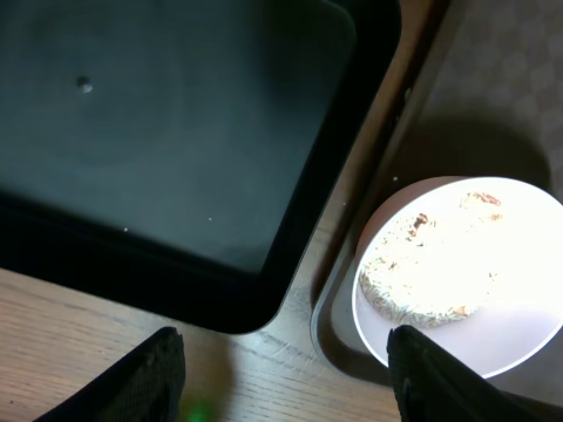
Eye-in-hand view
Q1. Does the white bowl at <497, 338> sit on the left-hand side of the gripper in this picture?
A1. no

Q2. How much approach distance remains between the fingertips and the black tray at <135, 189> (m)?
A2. I'd say 0.131 metres.

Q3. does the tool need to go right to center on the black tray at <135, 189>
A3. no

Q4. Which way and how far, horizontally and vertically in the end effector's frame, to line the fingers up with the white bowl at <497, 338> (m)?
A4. It's 0.129 metres to the right and 0.096 metres down in the gripper's frame.

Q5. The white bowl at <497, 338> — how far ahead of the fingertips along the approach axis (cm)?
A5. Approximately 10.0 centimetres.

